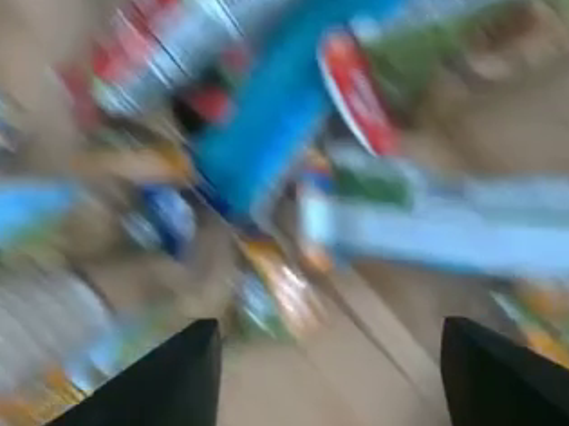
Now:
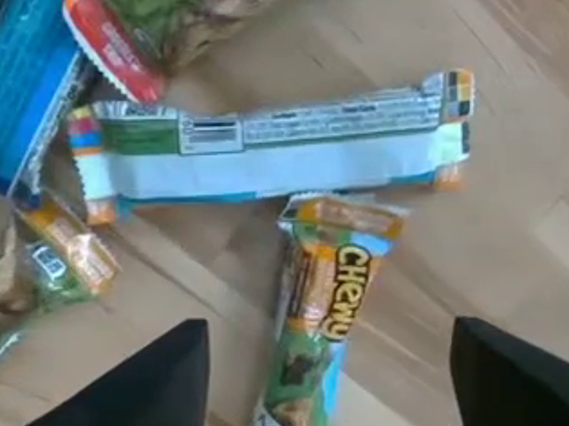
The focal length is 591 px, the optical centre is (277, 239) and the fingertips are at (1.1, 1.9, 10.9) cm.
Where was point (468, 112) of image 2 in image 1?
out of view
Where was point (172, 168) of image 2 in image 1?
[396, 226]
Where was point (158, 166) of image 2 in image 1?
[382, 222]
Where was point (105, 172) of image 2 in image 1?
[329, 219]
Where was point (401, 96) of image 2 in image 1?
out of view
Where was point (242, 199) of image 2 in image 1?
[466, 272]
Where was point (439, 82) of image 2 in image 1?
out of view
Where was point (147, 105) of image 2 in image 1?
[382, 157]
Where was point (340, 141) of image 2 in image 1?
out of view
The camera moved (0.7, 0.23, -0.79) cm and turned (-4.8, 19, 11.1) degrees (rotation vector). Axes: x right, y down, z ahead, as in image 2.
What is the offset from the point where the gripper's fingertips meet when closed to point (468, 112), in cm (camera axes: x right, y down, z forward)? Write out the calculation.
In image 1: out of view, so can't triangulate
Depth: about 20.4 cm
Right of the camera = (x - centre x) * depth / focal length = (468 - 277) * 20.4 / 591 = 6.6 cm
Down from the camera = (y - centre y) * depth / focal length = (112 - 239) * 20.4 / 591 = -4.4 cm
From the fingertips = (right, down, depth) - fingertips = (6.6, -4.4, 20.4) - (1.1, 1.9, 10.9) = (5.5, -6.3, 9.5) cm
Is that point where the fingertips would close? no
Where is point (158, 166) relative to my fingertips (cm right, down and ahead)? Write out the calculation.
In image 1: (382, 222)
Lens distortion: small, but there's too little parallax to triangulate reliably
Depth: about 18.1 cm
Right of the camera = (x - centre x) * depth / focal length = (158 - 277) * 18.1 / 591 = -3.6 cm
Down from the camera = (y - centre y) * depth / focal length = (166 - 239) * 18.1 / 591 = -2.2 cm
From the fingertips = (right, down, depth) - fingertips = (-3.6, -2.2, 18.1) - (1.1, 1.9, 10.9) = (-4.7, -4.1, 7.2) cm
Is that point where the fingertips would close? no
